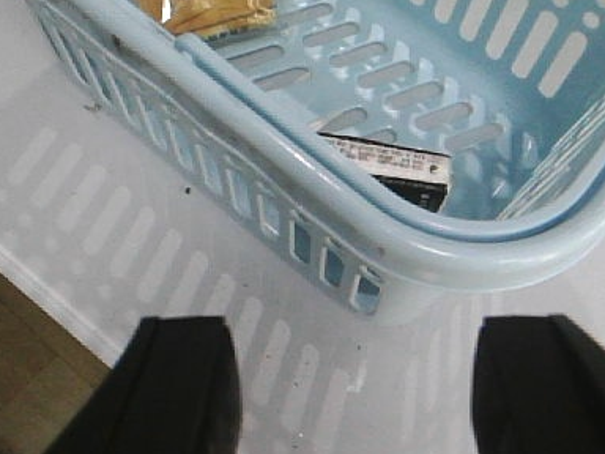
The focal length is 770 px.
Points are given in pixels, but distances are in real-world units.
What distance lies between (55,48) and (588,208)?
0.982 feet

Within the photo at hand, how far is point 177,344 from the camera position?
10.7 centimetres

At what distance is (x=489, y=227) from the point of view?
0.227m

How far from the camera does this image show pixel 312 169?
0.767ft

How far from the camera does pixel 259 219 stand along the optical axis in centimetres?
38.9

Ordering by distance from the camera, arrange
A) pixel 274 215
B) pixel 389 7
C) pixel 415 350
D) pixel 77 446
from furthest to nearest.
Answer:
1. pixel 389 7
2. pixel 415 350
3. pixel 274 215
4. pixel 77 446

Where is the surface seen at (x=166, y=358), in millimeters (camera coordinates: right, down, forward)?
(-18, 17, 104)

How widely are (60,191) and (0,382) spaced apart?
82.1cm

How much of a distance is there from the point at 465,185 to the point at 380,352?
0.352 feet

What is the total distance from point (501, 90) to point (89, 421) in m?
0.402

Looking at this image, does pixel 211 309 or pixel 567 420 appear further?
pixel 211 309

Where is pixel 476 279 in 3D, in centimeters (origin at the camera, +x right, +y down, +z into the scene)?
(5.1, 1.5, 22.8)

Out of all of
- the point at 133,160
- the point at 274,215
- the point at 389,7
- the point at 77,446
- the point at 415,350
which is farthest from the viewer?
the point at 389,7

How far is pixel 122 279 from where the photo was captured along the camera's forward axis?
41.0 centimetres

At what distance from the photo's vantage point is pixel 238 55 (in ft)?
1.517

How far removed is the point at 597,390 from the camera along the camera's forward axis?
0.297 ft

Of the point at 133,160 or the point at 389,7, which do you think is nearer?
the point at 133,160

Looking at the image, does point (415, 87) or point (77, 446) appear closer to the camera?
point (77, 446)

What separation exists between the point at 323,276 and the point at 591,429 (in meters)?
0.292

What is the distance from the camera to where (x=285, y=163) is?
0.774ft

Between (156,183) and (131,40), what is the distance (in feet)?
0.616

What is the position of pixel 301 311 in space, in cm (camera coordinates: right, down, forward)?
(0.0, 4.4, 40.9)

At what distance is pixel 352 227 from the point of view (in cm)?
23.2
